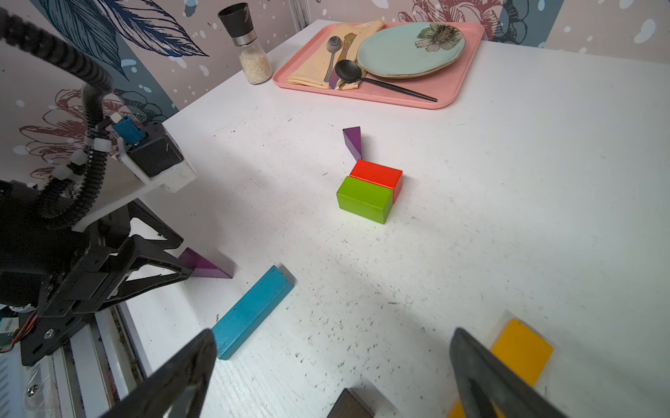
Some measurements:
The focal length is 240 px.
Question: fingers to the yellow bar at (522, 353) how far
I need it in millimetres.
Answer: 175

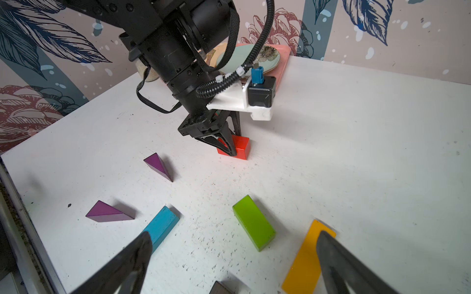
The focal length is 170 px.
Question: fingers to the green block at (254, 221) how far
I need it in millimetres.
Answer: 139

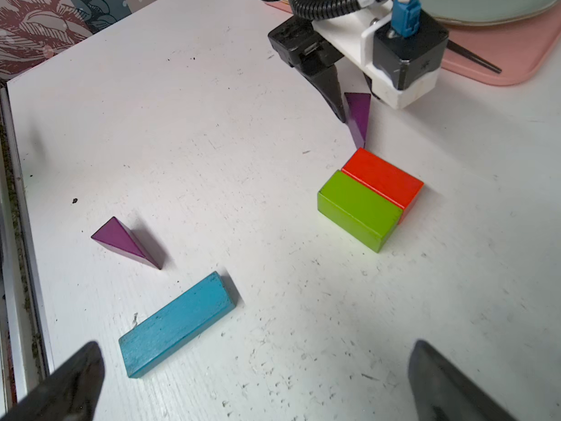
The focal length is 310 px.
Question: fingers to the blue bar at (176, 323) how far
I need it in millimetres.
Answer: 165

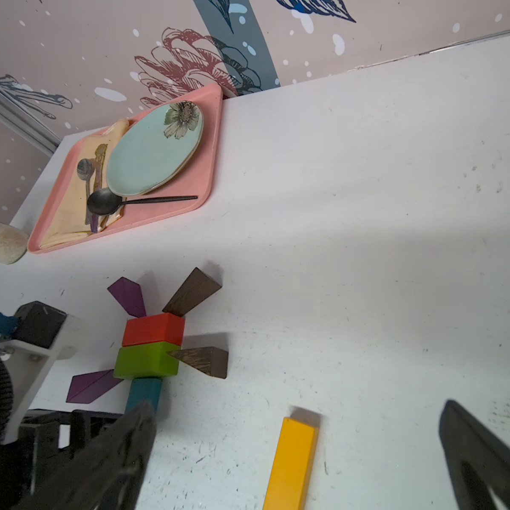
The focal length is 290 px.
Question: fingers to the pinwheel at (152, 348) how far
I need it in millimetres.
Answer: 267

